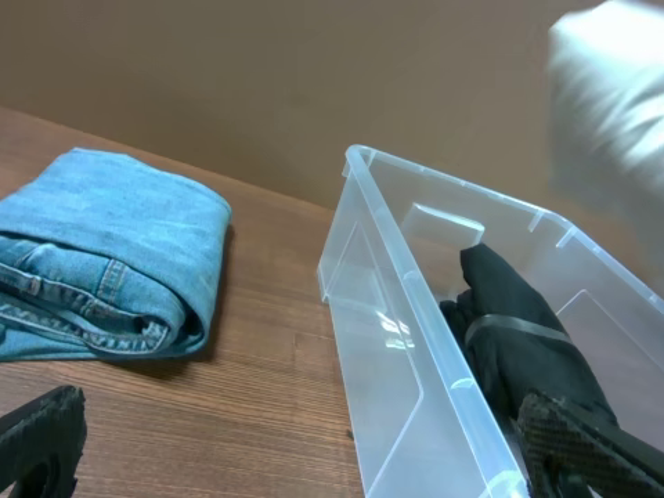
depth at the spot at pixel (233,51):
51.4 cm
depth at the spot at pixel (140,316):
27.7 cm
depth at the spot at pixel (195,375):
30.6 cm
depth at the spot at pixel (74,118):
53.7 cm
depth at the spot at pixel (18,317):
26.4 cm
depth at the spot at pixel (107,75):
51.5 cm
